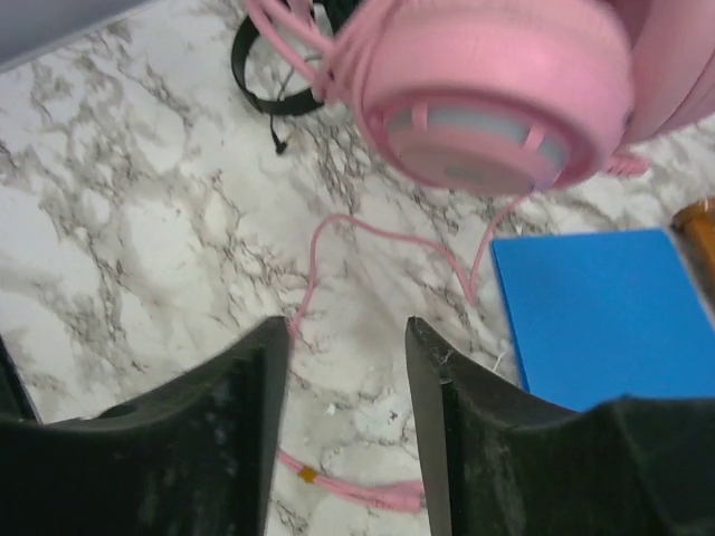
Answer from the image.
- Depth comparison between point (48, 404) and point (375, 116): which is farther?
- point (48, 404)
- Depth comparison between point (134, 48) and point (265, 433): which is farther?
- point (134, 48)
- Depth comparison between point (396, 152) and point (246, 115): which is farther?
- point (246, 115)
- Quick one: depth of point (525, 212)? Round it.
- 0.40 m
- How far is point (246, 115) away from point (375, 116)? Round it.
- 0.32 m
